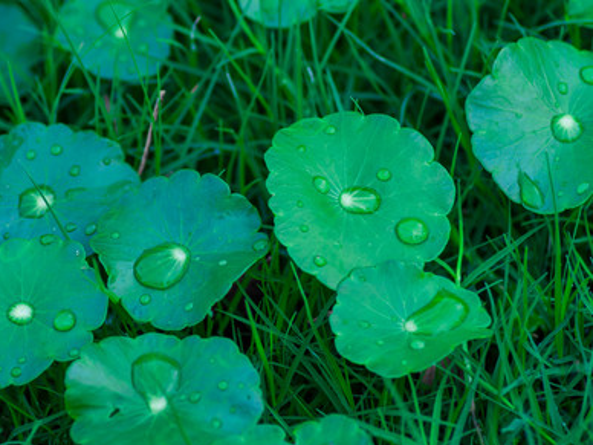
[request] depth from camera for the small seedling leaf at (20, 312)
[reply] 179 millimetres
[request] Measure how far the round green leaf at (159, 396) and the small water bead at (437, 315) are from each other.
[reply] 37 millimetres
